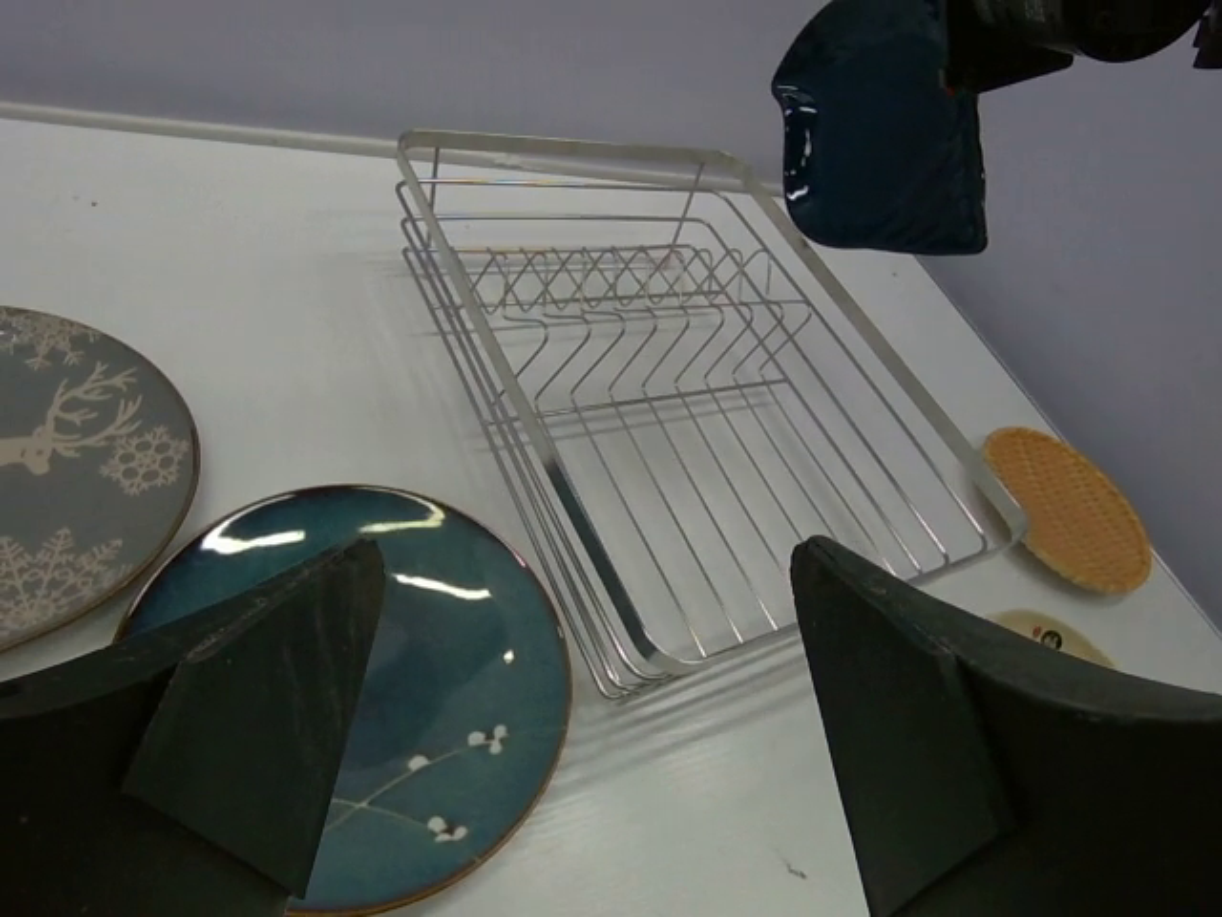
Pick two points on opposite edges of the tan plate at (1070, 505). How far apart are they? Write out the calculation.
Real size ≈ 17.8 cm
Opposite edges: (989, 435), (1138, 585)
Size in pixels = √((1138 − 989)² + (585 − 435)²) = 211 px
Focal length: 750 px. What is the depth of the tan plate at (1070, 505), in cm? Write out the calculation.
Distance from the camera = focal length × real size ÷ size in pixels = 750 × 17.8 ÷ 211 = 63.3 cm
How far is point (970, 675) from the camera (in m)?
0.079
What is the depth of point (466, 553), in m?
0.425
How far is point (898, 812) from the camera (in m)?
0.099
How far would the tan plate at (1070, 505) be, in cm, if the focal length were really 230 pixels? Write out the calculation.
Distance from the camera = focal length × real size ÷ size in pixels = 230 × 17.8 ÷ 211 = 19.4 cm
